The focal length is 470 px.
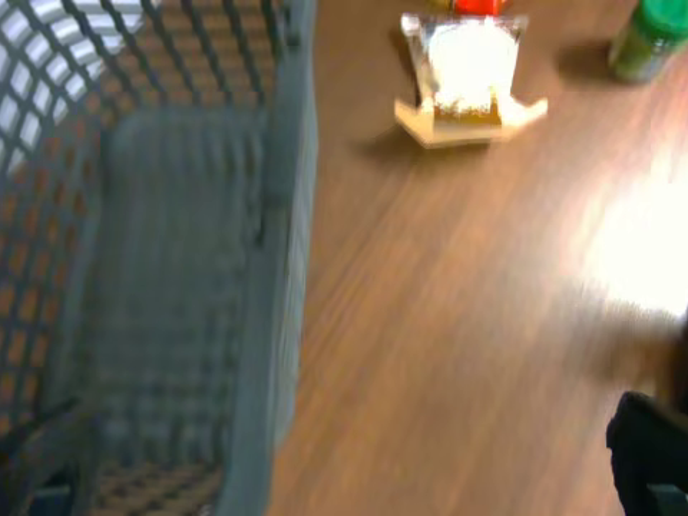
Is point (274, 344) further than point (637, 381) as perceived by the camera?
No

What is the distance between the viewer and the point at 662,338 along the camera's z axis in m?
0.425

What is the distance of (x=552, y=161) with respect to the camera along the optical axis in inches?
19.50

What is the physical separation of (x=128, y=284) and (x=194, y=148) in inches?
6.20

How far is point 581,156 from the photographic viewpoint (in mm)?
493

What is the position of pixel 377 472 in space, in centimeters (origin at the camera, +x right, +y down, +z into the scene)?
(3.1, 19.4, 41.8)

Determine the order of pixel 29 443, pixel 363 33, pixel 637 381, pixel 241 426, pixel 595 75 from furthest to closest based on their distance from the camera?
pixel 363 33, pixel 595 75, pixel 637 381, pixel 241 426, pixel 29 443

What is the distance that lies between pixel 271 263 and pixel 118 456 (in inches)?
13.03

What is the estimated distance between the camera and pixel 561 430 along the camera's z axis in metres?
0.411

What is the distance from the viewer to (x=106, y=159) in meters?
0.509

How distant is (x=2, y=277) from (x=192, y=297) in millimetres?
151

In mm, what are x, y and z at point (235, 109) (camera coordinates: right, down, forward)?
(-118, -164, 522)

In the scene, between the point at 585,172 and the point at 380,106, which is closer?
the point at 585,172

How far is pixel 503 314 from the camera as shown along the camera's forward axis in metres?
0.449

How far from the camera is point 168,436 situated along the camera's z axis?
41.9cm

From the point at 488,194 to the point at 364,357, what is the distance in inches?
8.53

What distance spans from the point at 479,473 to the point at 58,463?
0.400 m

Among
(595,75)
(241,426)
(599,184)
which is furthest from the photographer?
(595,75)

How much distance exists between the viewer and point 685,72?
1.681 ft

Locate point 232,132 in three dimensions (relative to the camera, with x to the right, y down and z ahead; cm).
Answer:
(-11.9, -13.6, 51.3)

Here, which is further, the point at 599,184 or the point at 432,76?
the point at 432,76

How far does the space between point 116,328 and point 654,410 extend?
18.33 inches

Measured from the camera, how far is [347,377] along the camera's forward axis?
0.447 m
